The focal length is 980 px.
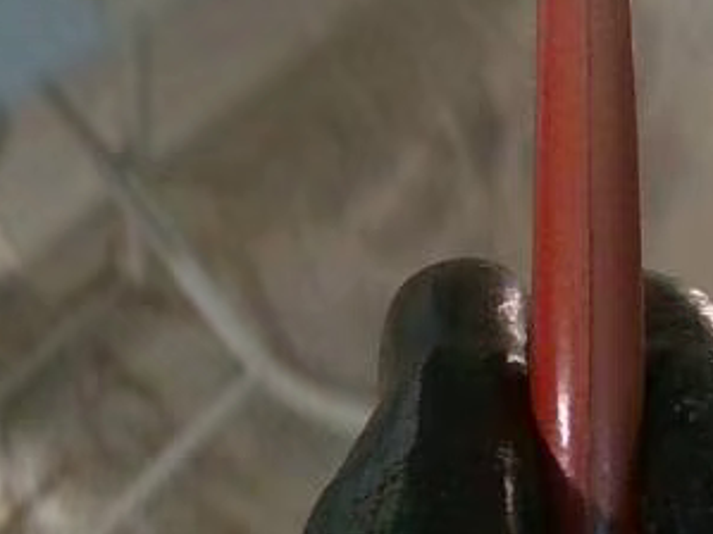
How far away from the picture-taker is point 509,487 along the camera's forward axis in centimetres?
6.2

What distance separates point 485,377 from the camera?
0.070m

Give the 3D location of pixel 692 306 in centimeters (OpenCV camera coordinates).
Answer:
(2.7, 0.3, 7.5)

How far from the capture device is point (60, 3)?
334 millimetres

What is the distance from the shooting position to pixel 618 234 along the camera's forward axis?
2.82 inches

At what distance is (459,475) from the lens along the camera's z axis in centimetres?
6.2

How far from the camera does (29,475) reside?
3.638 ft

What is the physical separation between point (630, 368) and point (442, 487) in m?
0.017

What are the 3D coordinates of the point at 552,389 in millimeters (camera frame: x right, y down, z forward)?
(14, 9, 68)

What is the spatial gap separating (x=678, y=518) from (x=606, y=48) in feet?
0.134

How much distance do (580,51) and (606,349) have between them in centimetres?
2.7

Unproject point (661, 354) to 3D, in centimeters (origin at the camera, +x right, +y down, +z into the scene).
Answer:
(2.3, 0.7, 7.1)

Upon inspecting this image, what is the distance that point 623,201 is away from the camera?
0.073 m

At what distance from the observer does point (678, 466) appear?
0.202 feet

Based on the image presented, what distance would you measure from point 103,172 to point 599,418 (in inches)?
32.14

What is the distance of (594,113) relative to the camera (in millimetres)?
76
